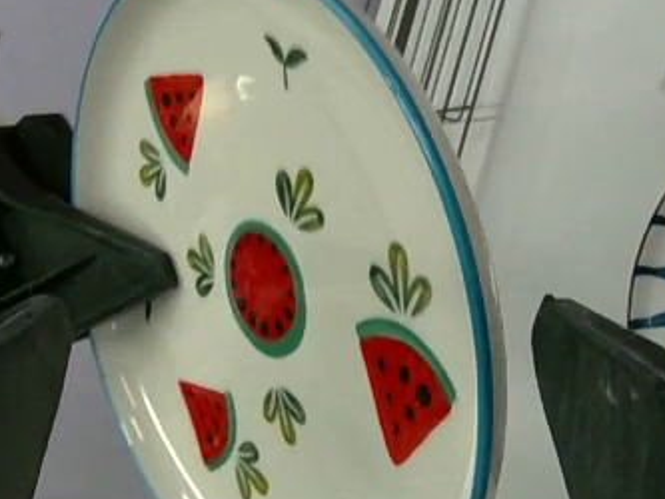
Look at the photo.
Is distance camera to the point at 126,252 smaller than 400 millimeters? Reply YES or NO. YES.
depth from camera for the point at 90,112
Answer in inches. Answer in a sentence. Seen from the camera, the point at 90,112 lies at a depth of 11.2 inches.
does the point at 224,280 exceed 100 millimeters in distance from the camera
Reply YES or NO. YES.
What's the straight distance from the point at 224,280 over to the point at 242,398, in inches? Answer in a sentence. A straight line from the point at 224,280 to the point at 242,398 would be 1.5 inches long.
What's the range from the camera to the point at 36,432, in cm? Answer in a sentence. The camera sees the point at 36,432 at a depth of 13.2 centimeters.
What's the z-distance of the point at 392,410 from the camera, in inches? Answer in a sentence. The range from the camera to the point at 392,410 is 7.7 inches.
